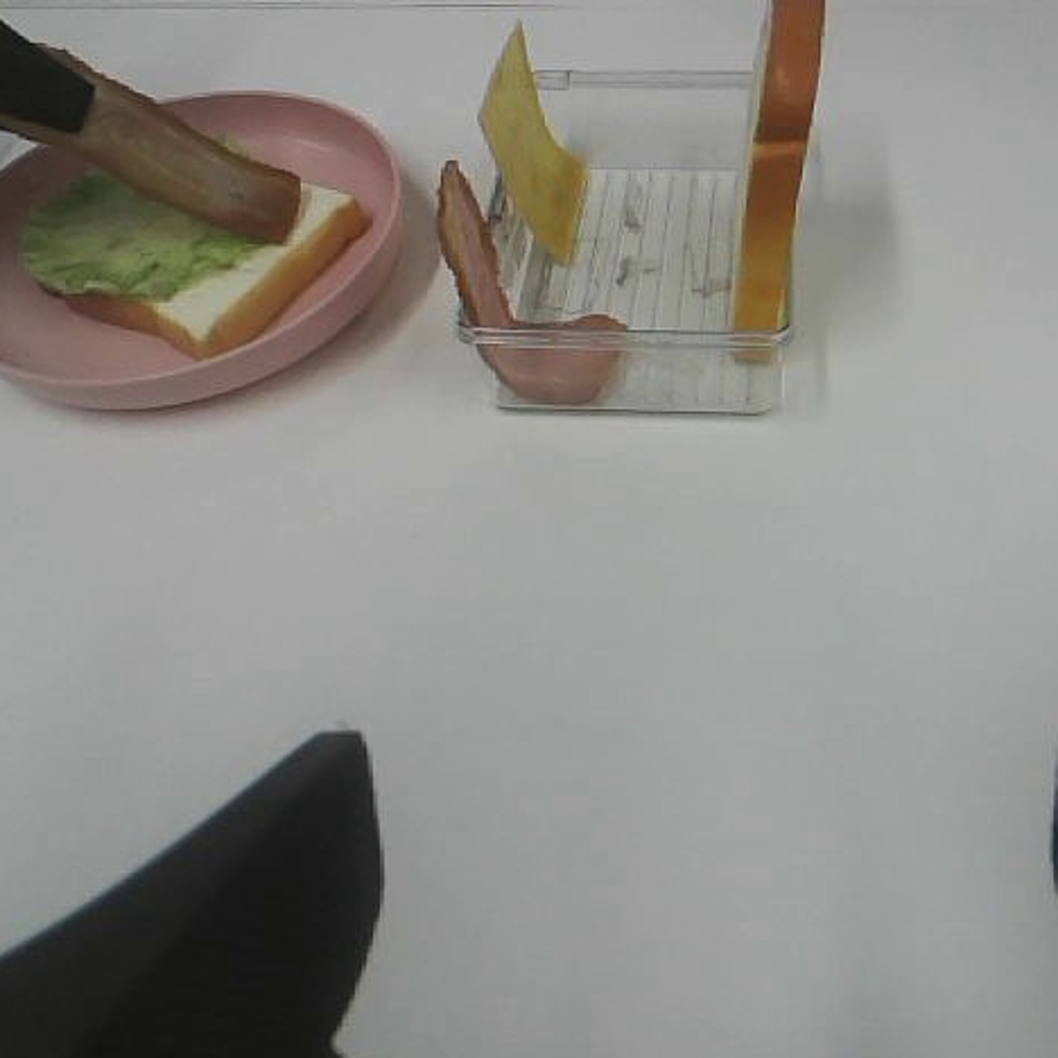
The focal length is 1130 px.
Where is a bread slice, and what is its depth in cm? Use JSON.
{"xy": [224, 310], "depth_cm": 48.1}
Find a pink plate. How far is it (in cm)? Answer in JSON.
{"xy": [73, 360], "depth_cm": 48.8}
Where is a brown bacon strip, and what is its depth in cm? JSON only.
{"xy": [545, 374], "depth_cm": 45.9}
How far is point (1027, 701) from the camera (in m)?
0.38
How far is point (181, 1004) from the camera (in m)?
0.08
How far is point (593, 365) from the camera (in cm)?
45.4
